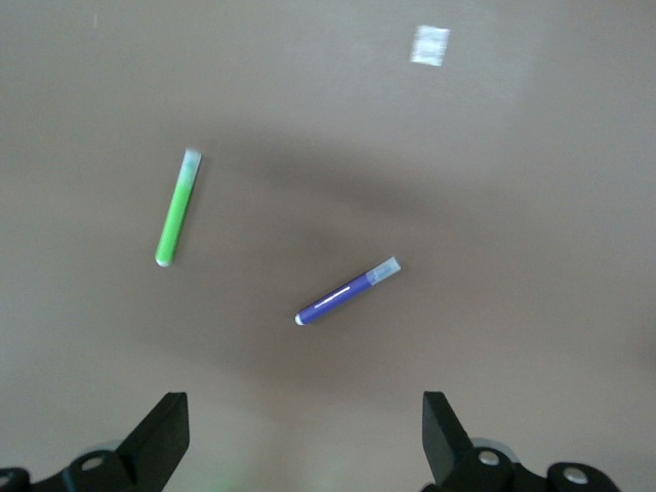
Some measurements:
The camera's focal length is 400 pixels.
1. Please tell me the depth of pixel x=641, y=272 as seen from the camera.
Approximately 41 centimetres.
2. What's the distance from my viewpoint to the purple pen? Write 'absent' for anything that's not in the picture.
Approximately 42 centimetres.
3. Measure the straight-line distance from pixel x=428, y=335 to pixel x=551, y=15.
Approximately 34 centimetres.
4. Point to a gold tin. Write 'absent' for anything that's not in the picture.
absent
